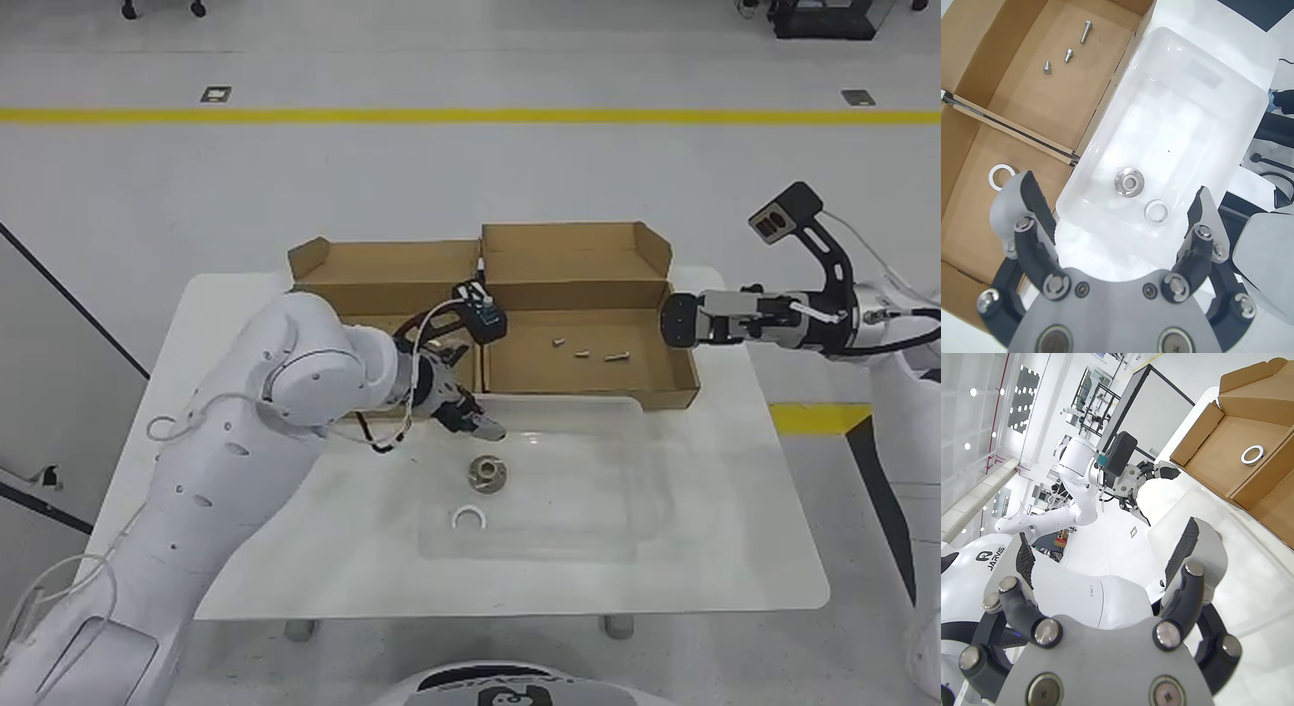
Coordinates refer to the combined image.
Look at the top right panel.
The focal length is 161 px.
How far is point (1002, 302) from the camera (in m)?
0.06
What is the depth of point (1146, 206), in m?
0.31
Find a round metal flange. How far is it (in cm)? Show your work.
Pixel: (1129, 183)
Edge pixels: (1116, 175), (1142, 190)
Apparent span = √((1142 − 1116)² + (190 − 175)²) = 30 px
Physical span ≈ 5.6 cm
Distance from the camera = focal length × physical span ÷ apparent span = 161 × 5.6 ÷ 30 = 30.1 cm
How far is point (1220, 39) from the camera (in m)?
0.31
